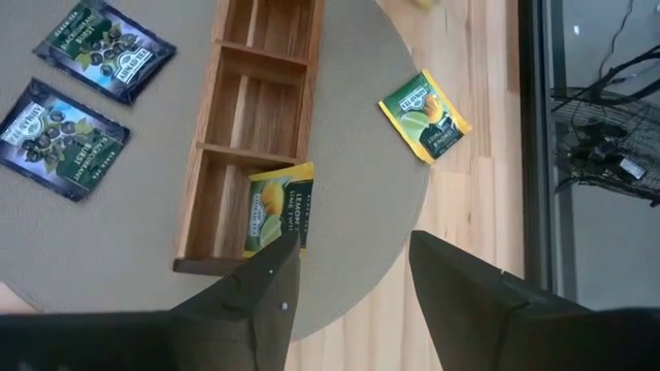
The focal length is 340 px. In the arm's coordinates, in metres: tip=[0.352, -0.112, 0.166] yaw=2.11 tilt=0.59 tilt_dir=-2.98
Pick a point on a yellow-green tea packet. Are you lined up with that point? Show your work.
Yellow-green tea packet: pixel (281, 189)
Going straight down, the gripper lands at: (289, 245)
Gap right in the picture ≈ -0.013 m
Gap up in the picture ≈ 0.038 m
Picture right, in the arm's axes = (cos(yaw), sin(yaw)) = (cos(2.11), sin(2.11)) = (-0.513, 0.858)
Picture up, in the arm's axes = (-sin(yaw), cos(yaw)) = (-0.858, -0.513)
Move = gap right × picture right + gap up × picture up = -0.013 × (-0.513, 0.858) + 0.038 × (-0.858, -0.513) = (-0.026, -0.031) m
Goal = tip + move = (0.352, -0.112) + (-0.026, -0.031) = (0.326, -0.143) m
Length of the move = √((-0.026)² + (-0.031)²) = 0.040 m
Lined up (within 0.02 m)? 0.040 ≥ 0.02, so no
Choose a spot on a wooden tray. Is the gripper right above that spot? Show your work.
Wooden tray: pixel (251, 139)
Going straight down, the gripper lands at: (289, 245)
Gap right in the picture ≈ -0.035 m
Gap up in the picture ≈ 0.086 m
Picture right, in the arm's axes = (cos(yaw), sin(yaw)) = (cos(2.11), sin(2.11)) = (-0.513, 0.858)
Picture up, in the arm's axes = (-sin(yaw), cos(yaw)) = (-0.858, -0.513)
Move = gap right × picture right + gap up × picture up = -0.035 × (-0.513, 0.858) + 0.086 × (-0.858, -0.513) = (-0.056, -0.074) m
Goal = tip + move = (0.352, -0.112) + (-0.056, -0.074) = (0.296, -0.186) m
Length of the move = √((-0.056)² + (-0.074)²) = 0.093 m
Lined up (within 0.02 m)? 0.093 ≥ 0.02, so no
